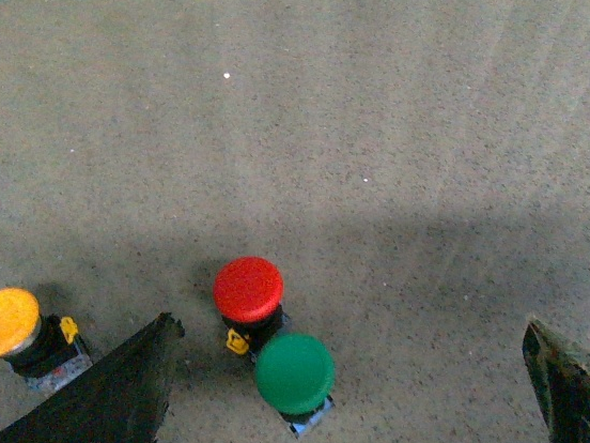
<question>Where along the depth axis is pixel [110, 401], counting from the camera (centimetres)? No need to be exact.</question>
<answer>Around 7 centimetres.</answer>
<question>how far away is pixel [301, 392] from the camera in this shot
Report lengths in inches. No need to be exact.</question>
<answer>Maybe 7 inches.</answer>
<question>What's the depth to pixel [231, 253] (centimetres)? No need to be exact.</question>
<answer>Roughly 32 centimetres from the viewpoint.</answer>
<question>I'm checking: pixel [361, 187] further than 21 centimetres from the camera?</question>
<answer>yes</answer>
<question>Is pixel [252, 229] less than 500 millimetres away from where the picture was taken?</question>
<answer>yes</answer>
